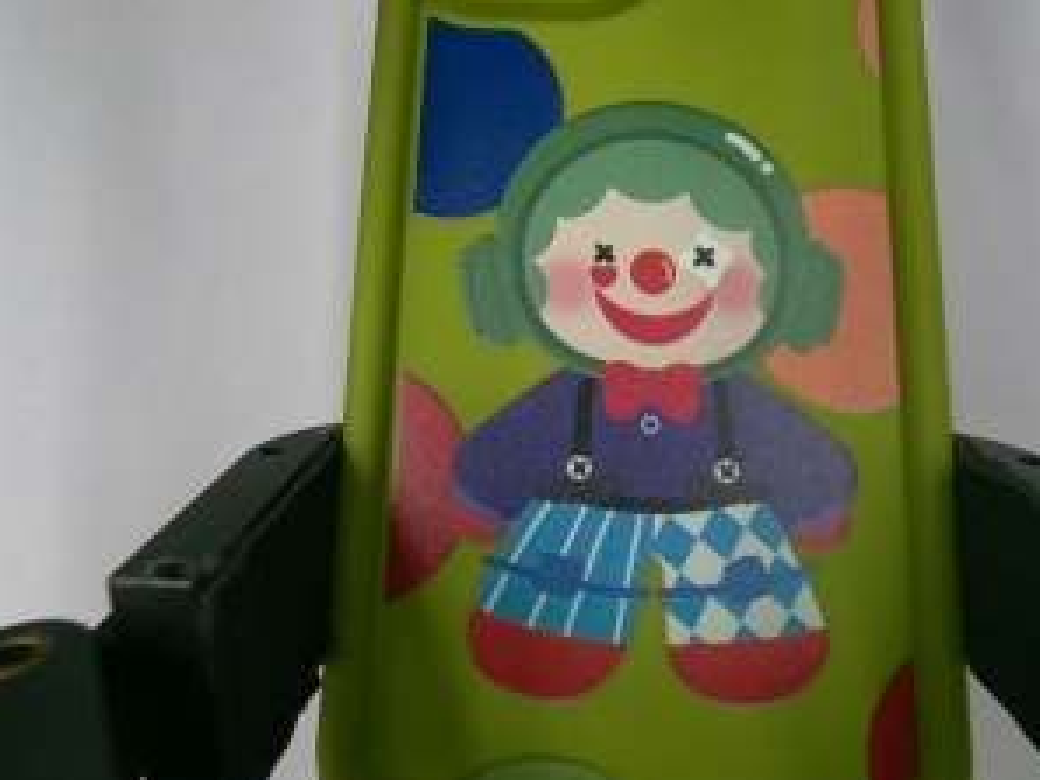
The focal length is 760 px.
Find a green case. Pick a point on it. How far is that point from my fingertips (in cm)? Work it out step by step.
Where the fingertips would meet: pixel (624, 456), depth ≈ 11.2 cm
Green case: pixel (649, 613), depth ≈ 7.8 cm
Ahead = object depth − fingertip depth = 7.8 − 11.2 = -3.4 cm
Right of the fingertips ≈ 0.0 cm
Down from the fingertips ≈ 1.4 cm
Distance = √(ahead² + right² + down²) = √((-3.4)² + 0.0² + 1.4²) = 3.7 cm
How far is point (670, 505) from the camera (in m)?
0.080
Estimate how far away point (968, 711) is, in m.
0.077
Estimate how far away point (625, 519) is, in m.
0.080
